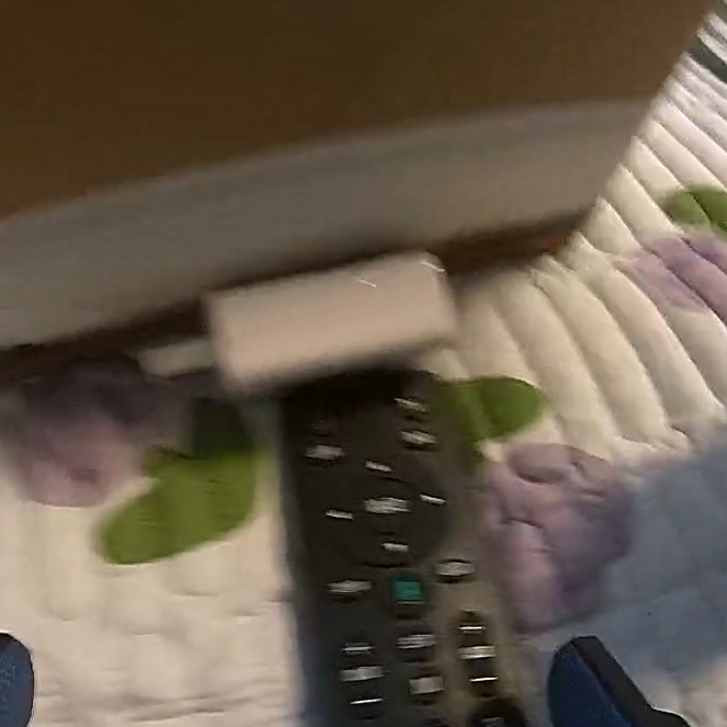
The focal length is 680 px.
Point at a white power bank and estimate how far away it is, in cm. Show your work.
Pixel: (332, 329)
Edges: (321, 272), (342, 370)
Apparent size = √((342 - 321)² + (370 - 272)²) = 100 px
Actual size ≈ 2.2 cm
Distance from the camera = focal length × actual size / apparent size = 680 × 2.2 / 100 = 15.0 cm
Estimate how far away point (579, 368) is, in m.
0.158
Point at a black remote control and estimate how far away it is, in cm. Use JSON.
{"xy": [412, 670], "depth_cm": 12.7}
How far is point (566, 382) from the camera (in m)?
0.158
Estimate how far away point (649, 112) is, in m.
0.132
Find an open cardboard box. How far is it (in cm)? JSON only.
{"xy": [151, 67], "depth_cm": 9.0}
